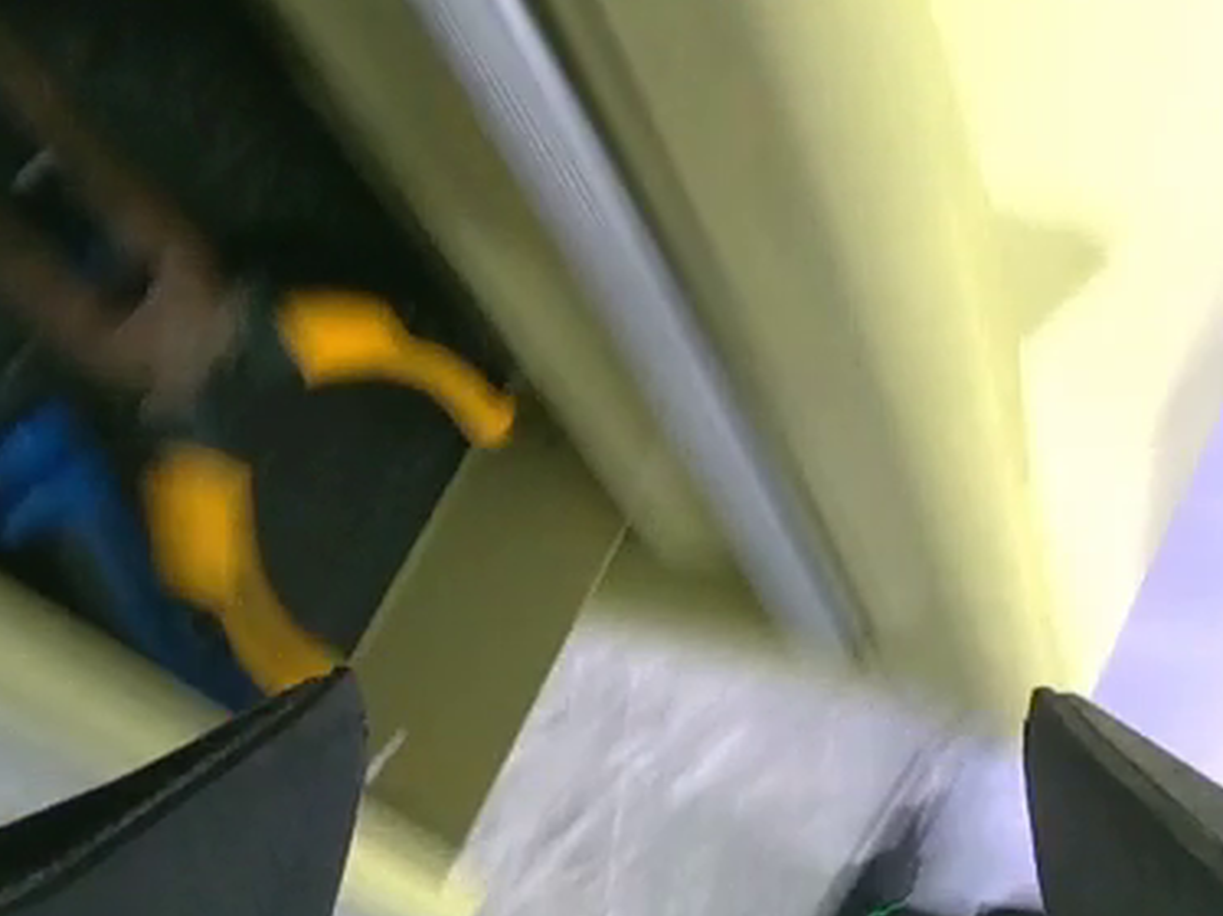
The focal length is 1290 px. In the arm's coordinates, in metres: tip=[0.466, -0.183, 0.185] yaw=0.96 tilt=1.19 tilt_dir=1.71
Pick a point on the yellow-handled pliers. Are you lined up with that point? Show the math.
Yellow-handled pliers: at (201, 332)
Going straight down, the gripper lands at: (10, 584)
Offset right in the image: about 0.022 m
Offset up in the image: about 0.042 m
Image right, in the arm's axes = (cos(yaw), sin(yaw)) = (cos(0.96), sin(0.96)) = (0.574, 0.819)
Image up, in the arm's axes = (-sin(yaw), cos(yaw)) = (-0.819, 0.574)
Move = offset right * image right + offset up * image up = 0.022 * (0.574, 0.819) + 0.042 * (-0.819, 0.574) = (-0.022, 0.042) m
Goal = tip + move = (0.466, -0.183) + (-0.022, 0.042) = (0.444, -0.141) m
Distance to move = sqrt((-0.022)^2 + 0.042^2) = 0.047 m
Lined up (within 0.02 m)? 0.047 >= 0.02, so no
